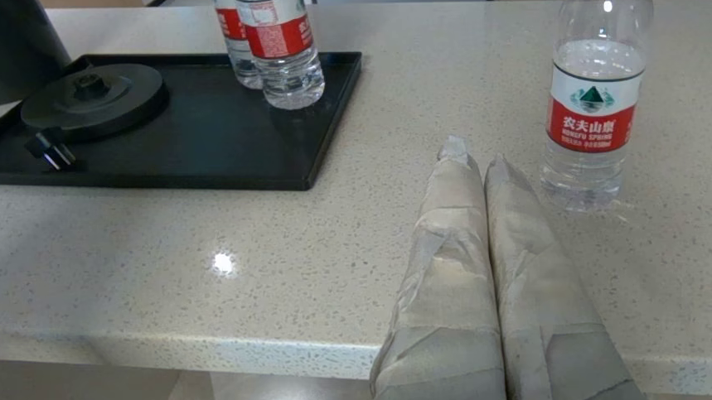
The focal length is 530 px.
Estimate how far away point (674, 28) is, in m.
0.641
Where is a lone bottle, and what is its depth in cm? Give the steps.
Location: (598, 70)
Edge pixels: (553, 54), (645, 67)
Apparent span = √((645 - 553)² + (67 - 54)²) = 93 px
True span ≈ 5.7 cm
Distance = focal length · true span / apparent span = 530 · 5.7 / 93 = 32.5 cm
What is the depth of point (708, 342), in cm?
30.6
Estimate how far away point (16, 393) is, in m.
0.828
